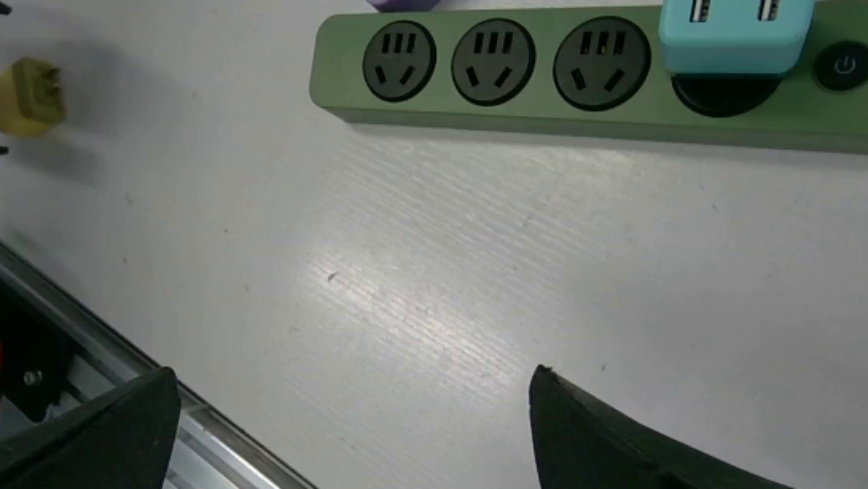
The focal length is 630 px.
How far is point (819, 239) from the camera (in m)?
0.24
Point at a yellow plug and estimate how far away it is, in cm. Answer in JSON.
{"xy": [29, 105], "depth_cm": 41.9}
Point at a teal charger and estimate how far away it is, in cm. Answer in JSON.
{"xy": [736, 13], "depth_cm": 18.3}
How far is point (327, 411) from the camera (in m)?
0.35
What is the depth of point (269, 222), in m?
0.36
